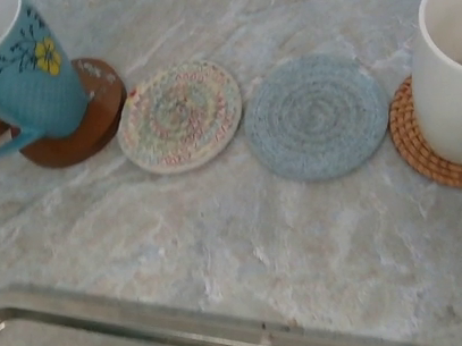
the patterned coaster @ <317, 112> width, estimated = 10cm
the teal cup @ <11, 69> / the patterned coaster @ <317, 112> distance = 21cm
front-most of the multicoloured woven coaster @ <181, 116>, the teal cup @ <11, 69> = the teal cup
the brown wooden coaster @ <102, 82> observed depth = 39cm
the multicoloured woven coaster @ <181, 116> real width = 10cm
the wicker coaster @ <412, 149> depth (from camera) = 30cm
